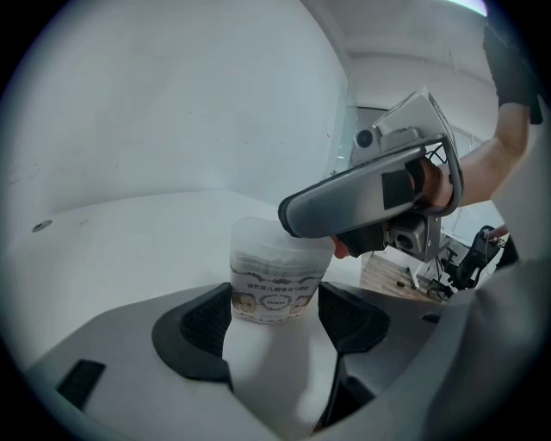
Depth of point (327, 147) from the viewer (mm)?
1295
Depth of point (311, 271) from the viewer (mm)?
72
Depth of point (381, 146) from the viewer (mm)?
89
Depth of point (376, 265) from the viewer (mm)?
1584
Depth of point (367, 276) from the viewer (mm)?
1369
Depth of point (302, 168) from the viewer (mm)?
1059
